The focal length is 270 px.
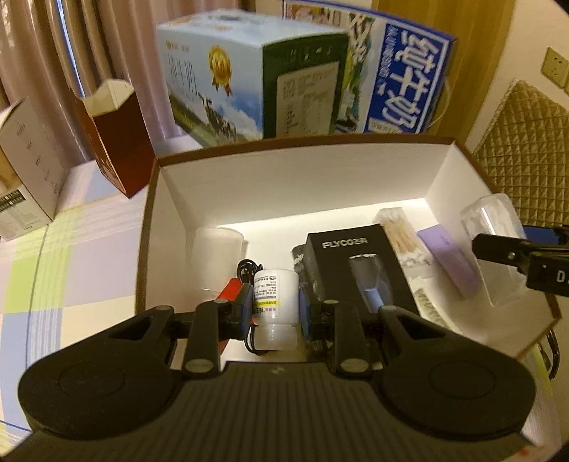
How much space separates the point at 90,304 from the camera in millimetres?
252

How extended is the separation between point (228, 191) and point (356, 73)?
0.889 ft

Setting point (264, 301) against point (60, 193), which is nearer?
point (264, 301)

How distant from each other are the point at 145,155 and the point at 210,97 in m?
0.125

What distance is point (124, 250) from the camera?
29.8cm

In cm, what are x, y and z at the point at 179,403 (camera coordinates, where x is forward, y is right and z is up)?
(4.5, -2.1, -3.8)

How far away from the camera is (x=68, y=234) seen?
30.6 cm

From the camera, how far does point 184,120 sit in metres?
0.415

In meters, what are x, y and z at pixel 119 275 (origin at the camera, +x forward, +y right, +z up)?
(0.277, -0.192, -0.060)

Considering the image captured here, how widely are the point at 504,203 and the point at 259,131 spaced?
0.242 metres

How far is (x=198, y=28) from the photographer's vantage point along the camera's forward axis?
0.800 ft

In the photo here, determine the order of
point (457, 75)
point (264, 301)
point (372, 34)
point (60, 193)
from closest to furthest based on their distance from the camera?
point (264, 301) < point (372, 34) < point (60, 193) < point (457, 75)

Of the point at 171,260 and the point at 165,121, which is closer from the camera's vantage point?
the point at 171,260

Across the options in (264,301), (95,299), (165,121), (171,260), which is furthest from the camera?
(165,121)

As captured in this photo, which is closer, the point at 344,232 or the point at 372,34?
the point at 344,232

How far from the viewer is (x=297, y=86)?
242 millimetres

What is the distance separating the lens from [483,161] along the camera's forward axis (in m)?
0.590

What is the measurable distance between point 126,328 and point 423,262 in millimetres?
304

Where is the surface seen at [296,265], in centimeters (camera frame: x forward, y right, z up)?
(27.7, 2.0, -4.1)

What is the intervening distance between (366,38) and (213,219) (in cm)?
32.7

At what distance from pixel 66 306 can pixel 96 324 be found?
0.060 m

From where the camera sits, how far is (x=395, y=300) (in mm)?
201

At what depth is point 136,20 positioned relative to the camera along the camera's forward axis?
72.7 centimetres
